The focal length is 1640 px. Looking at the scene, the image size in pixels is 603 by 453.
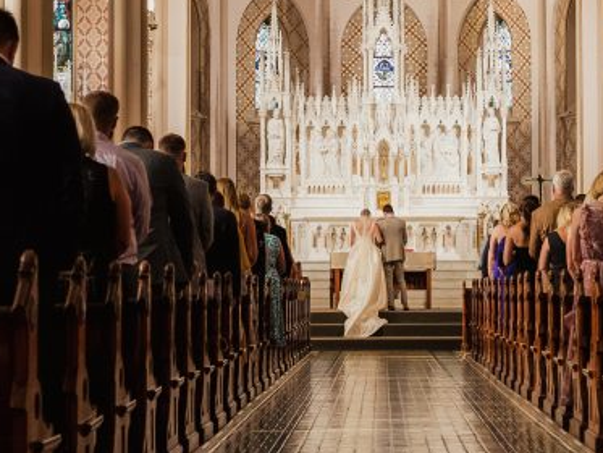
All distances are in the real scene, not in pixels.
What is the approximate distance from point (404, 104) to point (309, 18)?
5842 millimetres

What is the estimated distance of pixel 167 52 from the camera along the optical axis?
93.8ft

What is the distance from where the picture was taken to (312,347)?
855 inches

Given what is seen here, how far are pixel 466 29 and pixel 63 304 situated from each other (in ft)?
90.4

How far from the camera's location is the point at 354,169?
27.6 m

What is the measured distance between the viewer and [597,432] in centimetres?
875

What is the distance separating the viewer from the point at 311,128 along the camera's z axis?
91.3 feet

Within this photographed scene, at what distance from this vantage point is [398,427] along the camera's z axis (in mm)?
10189

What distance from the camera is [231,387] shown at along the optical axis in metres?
11.4

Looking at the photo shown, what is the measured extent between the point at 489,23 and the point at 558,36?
5.62 feet

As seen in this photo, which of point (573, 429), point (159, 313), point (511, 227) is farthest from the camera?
point (511, 227)

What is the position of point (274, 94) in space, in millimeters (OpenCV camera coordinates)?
(-461, -2233, 27846)

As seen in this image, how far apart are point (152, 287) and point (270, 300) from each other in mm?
8236

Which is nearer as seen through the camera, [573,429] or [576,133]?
[573,429]

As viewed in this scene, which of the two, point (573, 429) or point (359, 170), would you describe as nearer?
point (573, 429)

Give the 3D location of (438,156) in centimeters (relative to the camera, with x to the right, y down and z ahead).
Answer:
(232, -119, 2760)

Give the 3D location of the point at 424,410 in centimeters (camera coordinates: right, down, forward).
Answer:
(87, 130, 1159)

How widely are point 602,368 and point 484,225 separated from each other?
17980 millimetres

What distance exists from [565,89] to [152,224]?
72.8 feet

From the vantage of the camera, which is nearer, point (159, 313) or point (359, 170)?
point (159, 313)

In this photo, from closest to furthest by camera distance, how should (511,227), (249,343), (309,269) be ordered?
(249,343) → (511,227) → (309,269)

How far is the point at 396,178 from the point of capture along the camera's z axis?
27.6 m

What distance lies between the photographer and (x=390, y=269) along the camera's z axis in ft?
75.6
